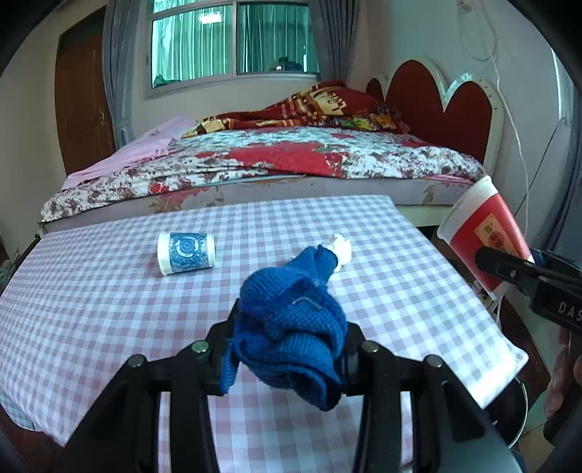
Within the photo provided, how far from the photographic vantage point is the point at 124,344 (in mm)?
218

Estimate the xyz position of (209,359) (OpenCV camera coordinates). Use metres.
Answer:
(-0.028, 0.041, 0.073)

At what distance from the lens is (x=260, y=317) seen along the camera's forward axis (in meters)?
0.083

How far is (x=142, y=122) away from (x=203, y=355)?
2.215 metres

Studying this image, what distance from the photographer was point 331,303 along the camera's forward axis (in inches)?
3.26

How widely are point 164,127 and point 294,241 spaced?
1.552 meters

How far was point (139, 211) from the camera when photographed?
0.539 m

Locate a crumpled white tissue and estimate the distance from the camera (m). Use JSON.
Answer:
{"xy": [342, 247], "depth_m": 0.339}

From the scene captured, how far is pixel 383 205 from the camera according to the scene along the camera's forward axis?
497 millimetres

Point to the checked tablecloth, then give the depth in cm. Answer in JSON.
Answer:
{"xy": [109, 309], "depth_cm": 26.0}

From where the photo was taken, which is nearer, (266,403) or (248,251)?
(266,403)

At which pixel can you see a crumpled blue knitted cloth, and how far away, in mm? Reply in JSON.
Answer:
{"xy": [291, 328], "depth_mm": 77}

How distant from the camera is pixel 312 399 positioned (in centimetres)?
7.1

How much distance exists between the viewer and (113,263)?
0.345 m

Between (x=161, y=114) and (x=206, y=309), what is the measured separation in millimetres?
2001

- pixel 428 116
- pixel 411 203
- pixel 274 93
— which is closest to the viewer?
pixel 411 203

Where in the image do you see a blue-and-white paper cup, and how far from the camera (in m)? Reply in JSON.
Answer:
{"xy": [186, 252], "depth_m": 0.299}

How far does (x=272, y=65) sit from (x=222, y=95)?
0.625 metres

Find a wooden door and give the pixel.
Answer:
(83,105)

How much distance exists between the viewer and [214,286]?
1.016ft

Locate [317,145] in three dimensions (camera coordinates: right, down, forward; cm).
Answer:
(10.7, -33.0, 65.8)

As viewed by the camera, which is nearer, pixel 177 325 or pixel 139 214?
pixel 177 325
